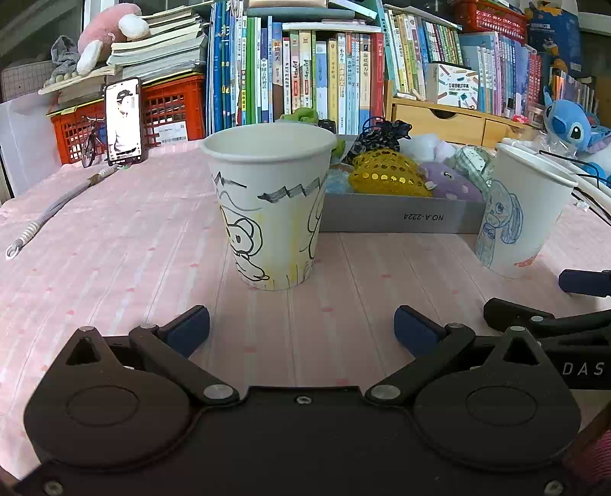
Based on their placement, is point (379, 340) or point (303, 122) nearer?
point (379, 340)

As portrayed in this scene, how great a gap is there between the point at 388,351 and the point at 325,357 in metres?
0.033

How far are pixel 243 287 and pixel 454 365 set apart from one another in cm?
13.7

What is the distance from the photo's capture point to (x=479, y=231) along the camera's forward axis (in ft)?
0.743

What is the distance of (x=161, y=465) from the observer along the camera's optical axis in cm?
3.5

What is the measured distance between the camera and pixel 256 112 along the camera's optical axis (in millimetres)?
531

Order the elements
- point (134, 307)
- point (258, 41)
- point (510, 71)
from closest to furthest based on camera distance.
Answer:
point (134, 307) < point (258, 41) < point (510, 71)

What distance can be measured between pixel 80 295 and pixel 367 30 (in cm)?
62.0

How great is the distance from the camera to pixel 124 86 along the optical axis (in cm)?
38.3

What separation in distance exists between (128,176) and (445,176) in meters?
0.422

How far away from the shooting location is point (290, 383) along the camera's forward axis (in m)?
0.122

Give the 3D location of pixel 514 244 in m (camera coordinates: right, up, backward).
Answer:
(0.156, -0.003, -0.169)

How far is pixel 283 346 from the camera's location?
141 millimetres

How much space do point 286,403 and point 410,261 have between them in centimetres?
16.5

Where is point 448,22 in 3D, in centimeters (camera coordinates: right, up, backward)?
(33.9, 51.1, -45.4)

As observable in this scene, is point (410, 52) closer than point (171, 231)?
No

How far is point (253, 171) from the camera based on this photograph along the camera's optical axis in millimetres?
127

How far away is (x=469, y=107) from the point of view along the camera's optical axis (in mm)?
526

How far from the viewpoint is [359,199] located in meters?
0.212

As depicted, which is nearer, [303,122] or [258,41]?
[303,122]

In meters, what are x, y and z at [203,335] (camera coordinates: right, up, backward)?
(-0.051, -0.048, -0.134)

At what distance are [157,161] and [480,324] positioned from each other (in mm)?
488

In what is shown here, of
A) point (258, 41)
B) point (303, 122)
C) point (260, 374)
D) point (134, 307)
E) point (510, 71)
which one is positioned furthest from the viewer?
point (510, 71)
